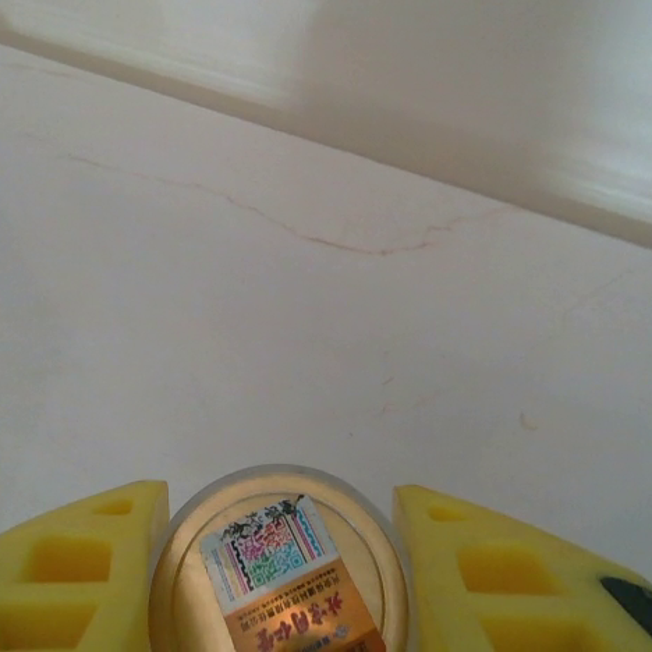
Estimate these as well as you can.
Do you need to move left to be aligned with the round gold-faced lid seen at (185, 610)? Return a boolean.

true

